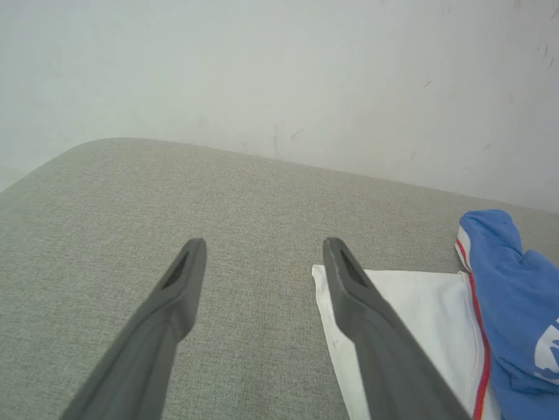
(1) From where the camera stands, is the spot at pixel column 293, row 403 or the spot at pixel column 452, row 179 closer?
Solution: the spot at pixel column 293, row 403
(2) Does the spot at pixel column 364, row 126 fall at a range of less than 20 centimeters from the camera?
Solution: no
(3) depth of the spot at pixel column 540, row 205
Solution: 60.8 centimeters
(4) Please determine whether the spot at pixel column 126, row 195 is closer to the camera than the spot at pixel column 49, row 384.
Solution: no
